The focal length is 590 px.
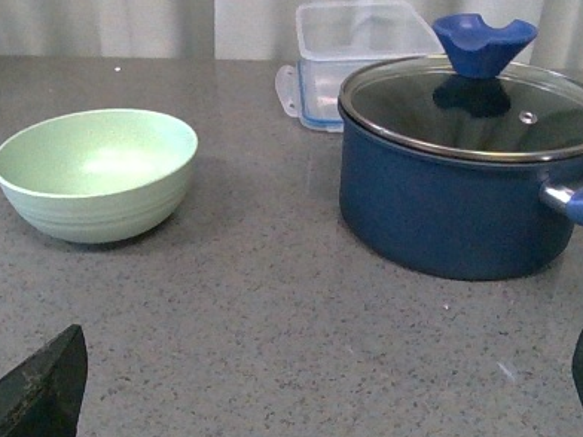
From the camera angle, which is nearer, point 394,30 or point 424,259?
point 424,259

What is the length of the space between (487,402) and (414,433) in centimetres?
4.2

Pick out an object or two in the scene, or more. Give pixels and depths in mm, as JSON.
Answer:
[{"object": "green bowl", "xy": [94, 174], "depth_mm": 440}, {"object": "dark navy pot", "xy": [476, 164], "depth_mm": 307}]

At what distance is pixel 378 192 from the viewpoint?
1.161 ft

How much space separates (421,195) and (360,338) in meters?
0.086

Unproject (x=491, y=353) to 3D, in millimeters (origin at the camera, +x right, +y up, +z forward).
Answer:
(102, -69, 308)

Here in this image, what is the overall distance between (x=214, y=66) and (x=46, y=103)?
7.99 inches

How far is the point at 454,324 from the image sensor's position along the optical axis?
32.6cm

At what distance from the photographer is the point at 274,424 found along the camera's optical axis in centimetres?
26.6

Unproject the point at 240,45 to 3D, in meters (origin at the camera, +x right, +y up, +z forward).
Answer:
(-0.064, 0.215, 0.728)

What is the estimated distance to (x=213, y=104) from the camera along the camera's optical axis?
23.77 inches

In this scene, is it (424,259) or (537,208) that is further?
(424,259)

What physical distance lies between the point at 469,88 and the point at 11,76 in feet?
1.776

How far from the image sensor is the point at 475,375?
11.59 inches

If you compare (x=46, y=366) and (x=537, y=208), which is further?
(x=537, y=208)

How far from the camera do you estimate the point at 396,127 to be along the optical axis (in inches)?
13.04

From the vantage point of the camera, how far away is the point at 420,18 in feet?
2.186

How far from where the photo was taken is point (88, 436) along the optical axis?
259 millimetres
